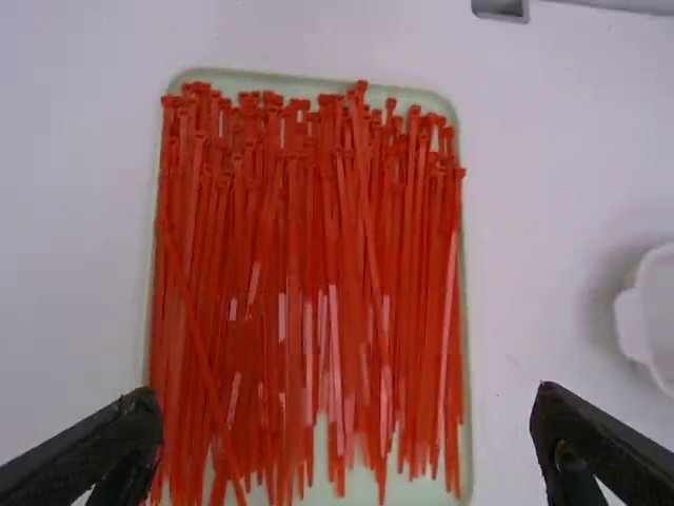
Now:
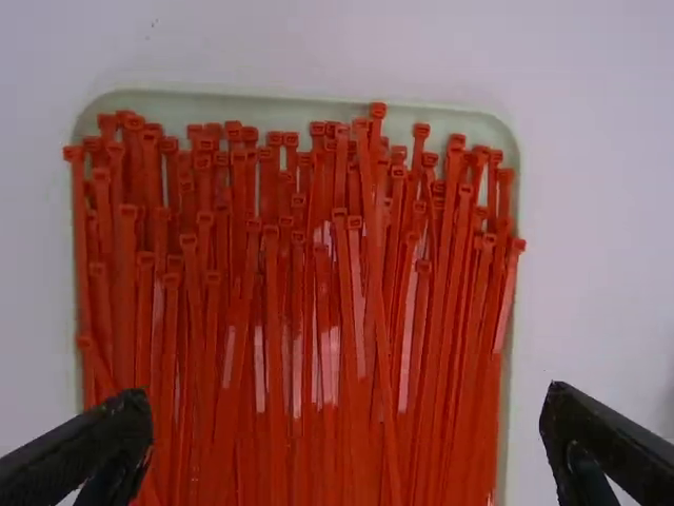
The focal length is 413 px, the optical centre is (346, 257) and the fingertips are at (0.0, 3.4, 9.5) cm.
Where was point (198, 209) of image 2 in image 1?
[244, 139]
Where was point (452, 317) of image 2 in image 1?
[419, 218]
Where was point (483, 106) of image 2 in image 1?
[433, 87]
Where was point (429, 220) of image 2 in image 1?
[399, 157]
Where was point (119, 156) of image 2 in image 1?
[194, 106]
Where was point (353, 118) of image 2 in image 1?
[346, 90]
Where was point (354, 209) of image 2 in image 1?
[347, 147]
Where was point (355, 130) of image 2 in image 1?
[348, 97]
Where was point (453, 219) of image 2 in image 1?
[415, 157]
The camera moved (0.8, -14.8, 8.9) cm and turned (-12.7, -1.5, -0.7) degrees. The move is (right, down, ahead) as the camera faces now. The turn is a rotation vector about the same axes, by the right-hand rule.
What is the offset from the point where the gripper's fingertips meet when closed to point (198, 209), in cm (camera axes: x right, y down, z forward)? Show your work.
Same point in image 1: (244, 139)
Lens distortion: small
Corrected for the turn = (244, 139) rotated by (12.7, 1.5, 0.7) degrees = (248, 31)
Shift in y = 31 − 209 = -178 px
Pixels from centre = 31 − 257 = -226 px
Depth = (focal length × move down − pixels from centre × move ahead) / shift = (413 × (-14.8) − (-226) × 8.9) / (-178) = (-6112.4 − (-2011.4)) / (-178) = -4101 / (-178) = 23.0 cm
Right of the camera = (x − centre x) × depth / focal length = (198 − 346) × 23.0 / 413 = -8.2 cm
Down from the camera = (y − centre y) × depth / focal length = (209 − 257) × 23.0 / 413 = -2.7 cm
From the fingertips = (right, down, depth) − fingertips = (-8.2, -2.7, 23.0) − (0.0, 3.4, 9.5) = (-8.2, -6.1, 13.5) cm
Between the fingers? no
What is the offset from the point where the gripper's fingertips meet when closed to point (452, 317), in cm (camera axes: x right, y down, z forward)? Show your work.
Same point in image 1: (419, 218)
Lens distortion: small
Corrected for the turn = (419, 218) rotated by (12.7, 1.5, 0.7) degrees = (435, 123)
Shift in y = 123 − 317 = -194 px
Pixels from centre = 123 − 257 = -134 px
Depth = (focal length × move down − pixels from centre × move ahead) / shift = (413 × (-14.8) − (-134) × 8.9) / (-194) = (-6112.4 − (-1192.6)) / (-194) = -4919.8 / (-194) = 25.4 cm
Right of the camera = (x − centre x) × depth / focal length = (452 − 346) × 25.4 / 413 = 6.5 cm
Down from the camera = (y − centre y) × depth / focal length = (317 − 257) × 25.4 / 413 = 3.7 cm
From the fingertips = (right, down, depth) − fingertips = (6.5, 3.7, 25.4) − (0.0, 3.4, 9.5) = (6.5, 0.3, 15.9) cm
Between the fingers? no
